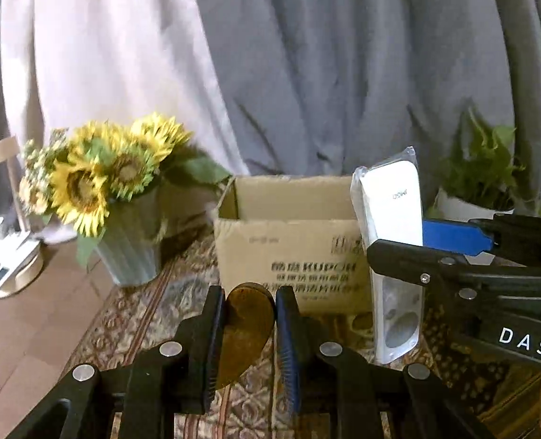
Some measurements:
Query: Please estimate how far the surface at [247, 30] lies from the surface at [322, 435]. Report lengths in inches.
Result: 20.9
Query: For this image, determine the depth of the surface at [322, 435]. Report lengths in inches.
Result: 8.9
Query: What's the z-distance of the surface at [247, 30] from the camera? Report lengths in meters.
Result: 0.376
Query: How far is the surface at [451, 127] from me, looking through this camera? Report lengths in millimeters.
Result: 429
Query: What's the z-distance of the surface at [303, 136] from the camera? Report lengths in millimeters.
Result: 467
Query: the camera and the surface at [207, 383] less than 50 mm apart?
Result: no
